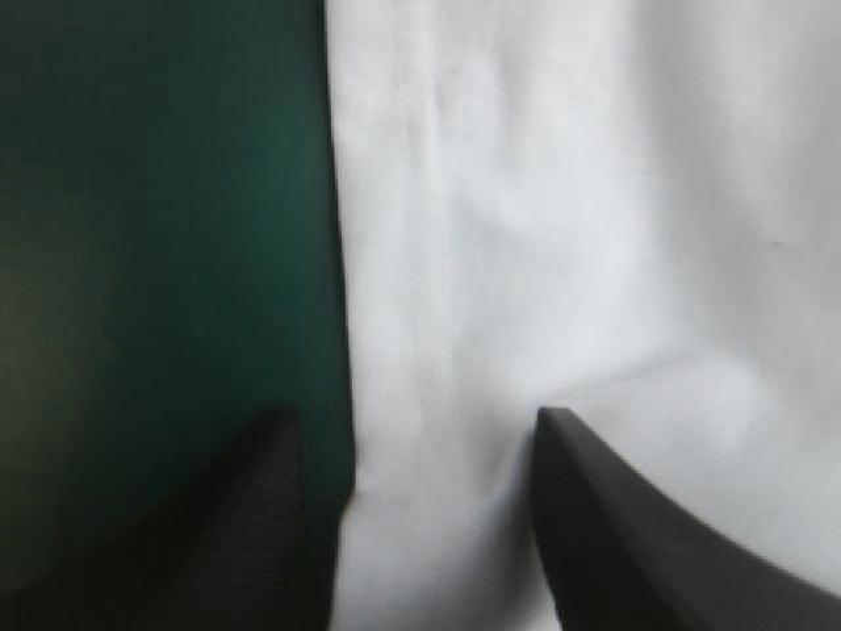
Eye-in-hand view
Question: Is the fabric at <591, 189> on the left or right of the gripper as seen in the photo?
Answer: The fabric at <591, 189>? right.

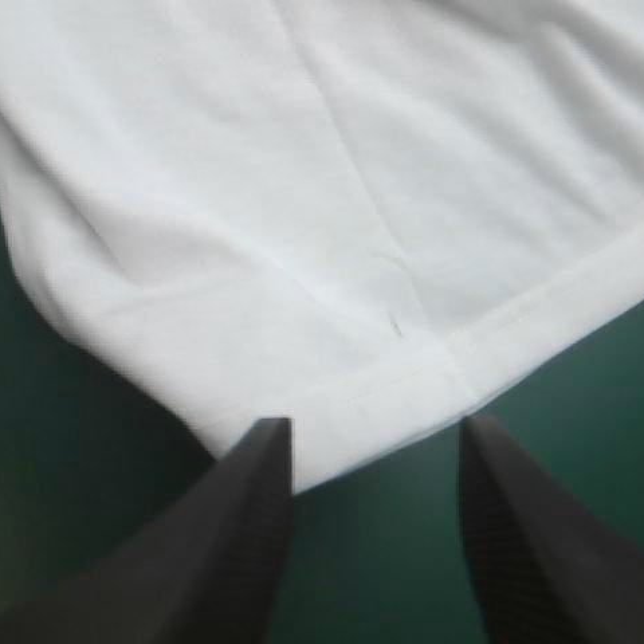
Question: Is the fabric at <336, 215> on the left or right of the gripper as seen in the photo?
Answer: The fabric at <336, 215>? left.

